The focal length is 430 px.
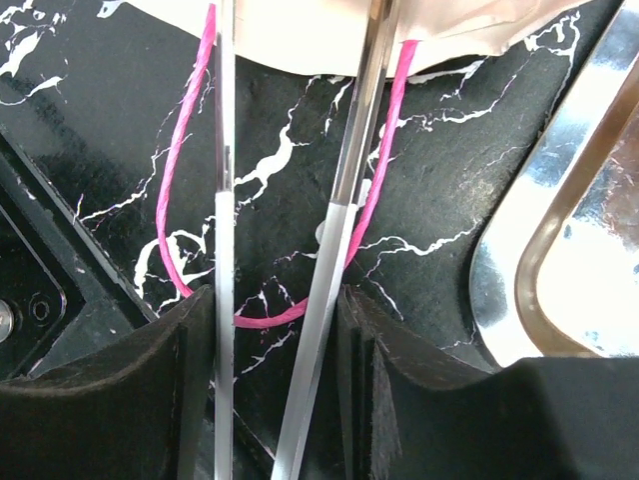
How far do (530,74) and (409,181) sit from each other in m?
0.05

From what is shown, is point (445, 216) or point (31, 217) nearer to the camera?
point (445, 216)

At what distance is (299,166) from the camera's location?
160mm

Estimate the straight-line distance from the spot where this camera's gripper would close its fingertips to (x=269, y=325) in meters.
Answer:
0.02

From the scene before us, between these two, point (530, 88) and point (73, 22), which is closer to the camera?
point (530, 88)

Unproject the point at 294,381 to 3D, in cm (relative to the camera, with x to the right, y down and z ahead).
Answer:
(-0.9, 4.9, 15.0)

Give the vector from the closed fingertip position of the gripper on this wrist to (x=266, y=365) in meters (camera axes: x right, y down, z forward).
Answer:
(-0.005, 0.028, 0.012)

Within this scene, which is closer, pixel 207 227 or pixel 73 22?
pixel 207 227

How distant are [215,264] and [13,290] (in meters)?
0.10

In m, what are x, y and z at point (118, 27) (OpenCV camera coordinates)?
(-0.087, -0.092, 0.183)

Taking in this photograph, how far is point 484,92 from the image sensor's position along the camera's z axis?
145 millimetres

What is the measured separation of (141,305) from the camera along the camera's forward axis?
17.7cm

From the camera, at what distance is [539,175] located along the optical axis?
130 millimetres

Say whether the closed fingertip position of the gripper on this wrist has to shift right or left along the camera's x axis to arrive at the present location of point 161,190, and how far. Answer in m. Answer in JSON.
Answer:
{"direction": "left", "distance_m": 0.048}

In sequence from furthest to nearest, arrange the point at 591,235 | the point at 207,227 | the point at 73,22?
the point at 73,22 > the point at 207,227 > the point at 591,235

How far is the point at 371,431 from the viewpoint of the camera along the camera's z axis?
0.09 metres

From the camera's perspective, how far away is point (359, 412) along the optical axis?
10.3 cm

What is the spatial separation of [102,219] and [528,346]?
16.8cm

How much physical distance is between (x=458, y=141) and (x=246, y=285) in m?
0.09

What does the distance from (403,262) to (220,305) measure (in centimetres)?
6.3

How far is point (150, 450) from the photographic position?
0.08 m

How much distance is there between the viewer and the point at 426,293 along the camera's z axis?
0.15 m

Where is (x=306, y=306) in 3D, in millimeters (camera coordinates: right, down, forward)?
(-5, 24, 156)

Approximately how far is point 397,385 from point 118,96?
172 millimetres

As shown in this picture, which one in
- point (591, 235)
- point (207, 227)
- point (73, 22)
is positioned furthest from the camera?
point (73, 22)

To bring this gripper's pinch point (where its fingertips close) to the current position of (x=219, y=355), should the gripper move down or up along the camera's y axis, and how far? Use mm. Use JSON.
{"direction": "down", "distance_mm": 19}

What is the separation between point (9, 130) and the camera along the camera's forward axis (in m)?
0.20
